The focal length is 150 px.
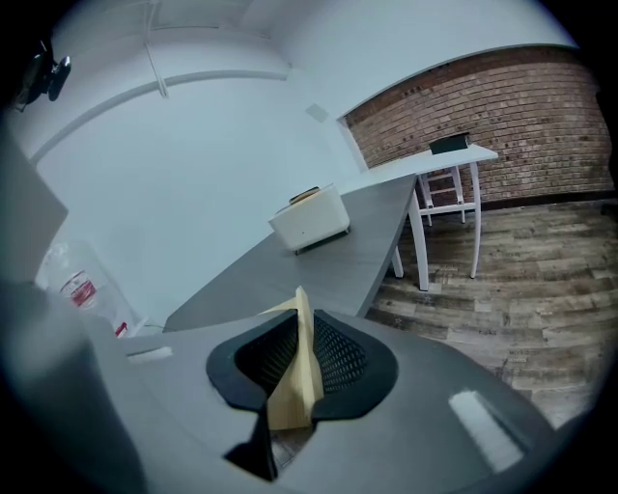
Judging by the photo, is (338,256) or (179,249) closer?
(338,256)

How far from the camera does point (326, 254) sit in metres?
0.342

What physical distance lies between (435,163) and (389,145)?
0.920 m

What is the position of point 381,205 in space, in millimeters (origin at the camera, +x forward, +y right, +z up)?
(423, 228, 121)

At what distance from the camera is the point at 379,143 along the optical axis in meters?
1.250

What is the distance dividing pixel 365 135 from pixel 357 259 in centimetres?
163.0

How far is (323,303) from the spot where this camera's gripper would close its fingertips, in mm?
119

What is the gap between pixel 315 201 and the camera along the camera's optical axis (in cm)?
34.0

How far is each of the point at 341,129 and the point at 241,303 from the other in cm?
169.3

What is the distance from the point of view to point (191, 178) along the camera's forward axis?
0.633 meters

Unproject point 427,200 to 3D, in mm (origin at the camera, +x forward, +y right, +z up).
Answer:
(642, 633, 233)

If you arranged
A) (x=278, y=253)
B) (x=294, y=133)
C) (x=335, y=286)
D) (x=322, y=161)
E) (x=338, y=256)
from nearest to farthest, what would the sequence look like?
(x=335, y=286) → (x=338, y=256) → (x=278, y=253) → (x=294, y=133) → (x=322, y=161)

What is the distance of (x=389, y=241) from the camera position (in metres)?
0.257

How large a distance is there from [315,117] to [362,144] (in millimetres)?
578

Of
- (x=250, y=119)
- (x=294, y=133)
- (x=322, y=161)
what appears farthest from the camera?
(x=322, y=161)

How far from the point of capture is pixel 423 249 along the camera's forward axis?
2.232 ft

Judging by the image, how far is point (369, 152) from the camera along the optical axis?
1.377m

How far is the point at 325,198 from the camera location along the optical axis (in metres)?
0.334

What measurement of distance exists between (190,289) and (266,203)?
676mm

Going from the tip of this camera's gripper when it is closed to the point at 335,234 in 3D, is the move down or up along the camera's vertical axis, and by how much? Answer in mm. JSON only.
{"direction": "up", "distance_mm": 78}

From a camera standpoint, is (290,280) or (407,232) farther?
(407,232)

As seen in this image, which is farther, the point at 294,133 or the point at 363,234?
the point at 294,133

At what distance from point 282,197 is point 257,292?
0.794 m

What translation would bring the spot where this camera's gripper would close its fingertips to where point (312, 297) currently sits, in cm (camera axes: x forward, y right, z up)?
(13.2, 1.2, -3.9)

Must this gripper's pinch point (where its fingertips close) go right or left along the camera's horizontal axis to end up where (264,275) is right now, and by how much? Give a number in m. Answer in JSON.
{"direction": "left", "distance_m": 0.126}

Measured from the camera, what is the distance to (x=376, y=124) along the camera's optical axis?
114.7cm

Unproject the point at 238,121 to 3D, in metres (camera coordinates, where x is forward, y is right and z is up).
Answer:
(0.779, -0.495, 0.854)
